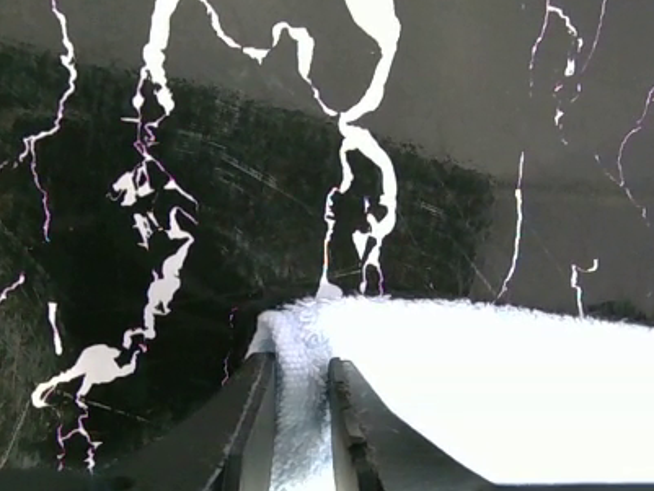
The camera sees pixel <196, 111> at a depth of 14.0cm.
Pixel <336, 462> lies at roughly 13.4cm from the camera.
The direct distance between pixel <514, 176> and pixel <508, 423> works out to 7.0cm.
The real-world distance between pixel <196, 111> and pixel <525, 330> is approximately 10.7cm.
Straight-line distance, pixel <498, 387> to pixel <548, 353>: 1.9cm.
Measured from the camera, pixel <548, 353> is 18.3cm away.
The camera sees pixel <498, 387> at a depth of 17.7cm.
